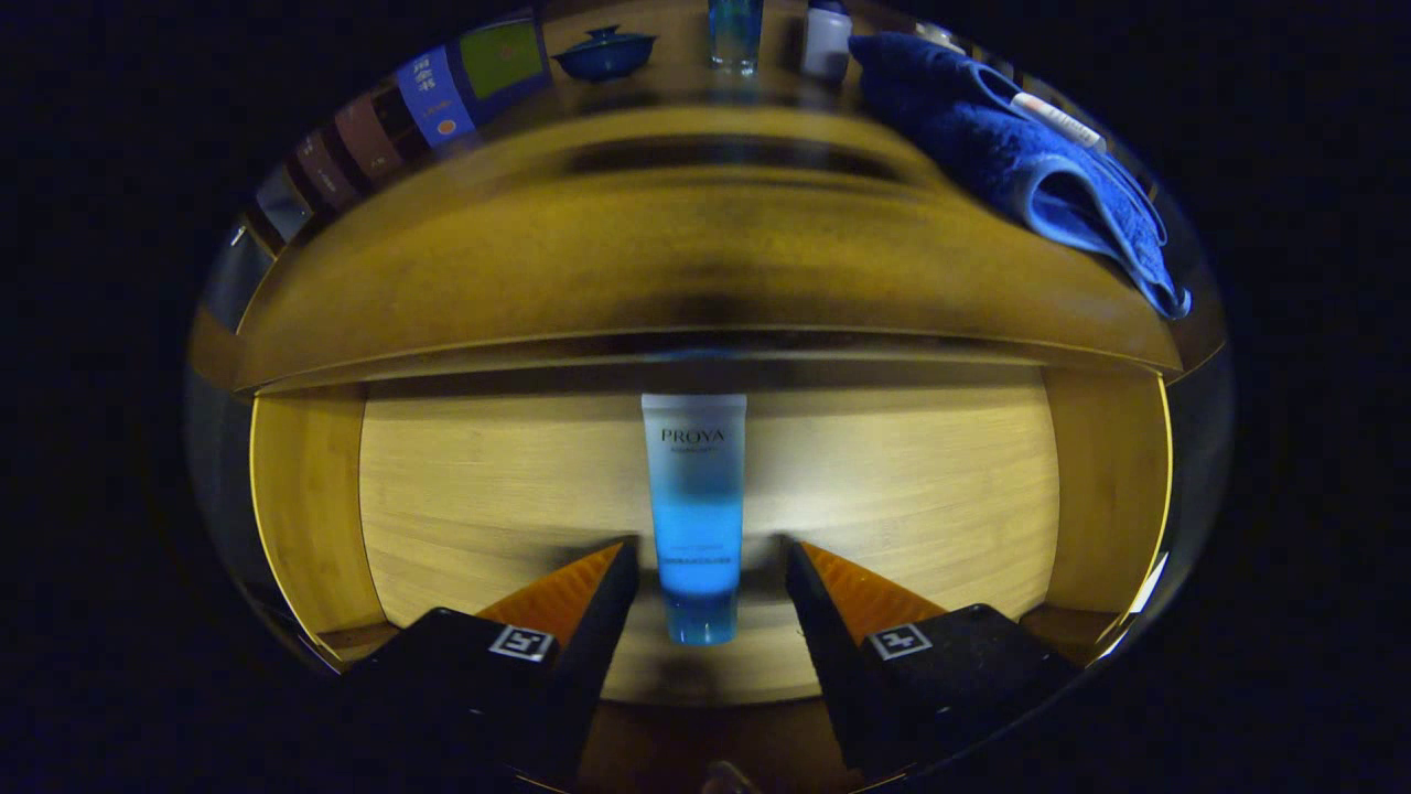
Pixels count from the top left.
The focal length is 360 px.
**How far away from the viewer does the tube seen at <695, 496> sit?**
5.2 inches

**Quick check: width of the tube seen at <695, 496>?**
1.4 inches

